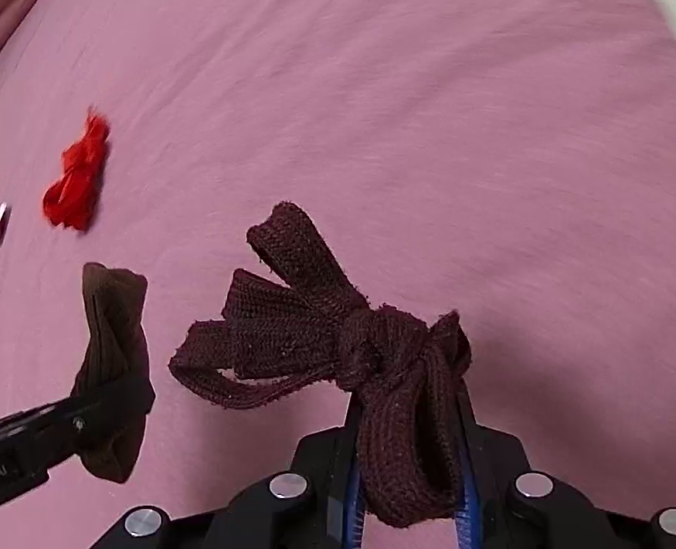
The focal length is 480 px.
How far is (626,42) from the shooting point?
0.688 feet

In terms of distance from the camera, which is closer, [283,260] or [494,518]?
[494,518]

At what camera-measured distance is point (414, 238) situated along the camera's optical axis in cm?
24.5

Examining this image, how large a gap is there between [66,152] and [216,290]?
277mm

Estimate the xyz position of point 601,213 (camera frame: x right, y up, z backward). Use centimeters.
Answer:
(12.4, 3.0, -19.9)

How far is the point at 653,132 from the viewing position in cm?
19.4

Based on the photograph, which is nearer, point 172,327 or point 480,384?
point 480,384

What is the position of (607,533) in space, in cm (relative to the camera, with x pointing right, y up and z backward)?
(4.1, -4.2, -5.8)

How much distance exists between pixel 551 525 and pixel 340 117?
0.883 feet

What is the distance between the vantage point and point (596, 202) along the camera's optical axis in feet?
0.662

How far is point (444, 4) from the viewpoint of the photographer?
271 millimetres

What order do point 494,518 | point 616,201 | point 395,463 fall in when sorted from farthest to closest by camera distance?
point 616,201, point 395,463, point 494,518

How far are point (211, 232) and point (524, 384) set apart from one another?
0.756 feet

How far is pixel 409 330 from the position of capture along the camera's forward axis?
0.120 metres

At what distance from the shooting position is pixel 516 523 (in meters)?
0.068

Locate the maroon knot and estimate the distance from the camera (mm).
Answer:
(377, 360), 116 mm

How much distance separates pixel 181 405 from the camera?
1.015 ft

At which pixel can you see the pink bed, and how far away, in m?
[408,28], 0.280 m

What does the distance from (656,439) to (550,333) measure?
2.83 inches
